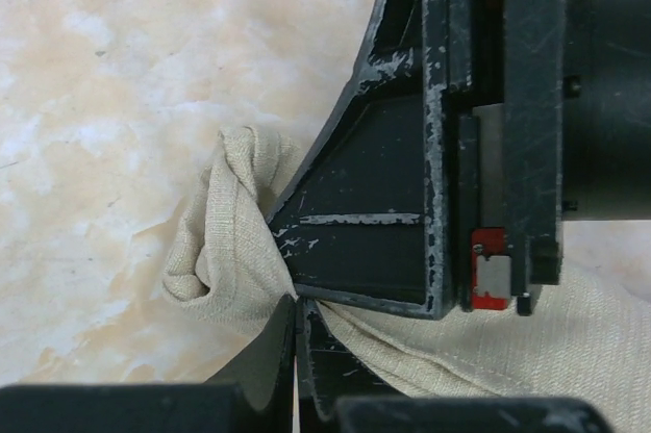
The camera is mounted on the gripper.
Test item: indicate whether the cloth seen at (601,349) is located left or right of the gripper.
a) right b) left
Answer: a) right
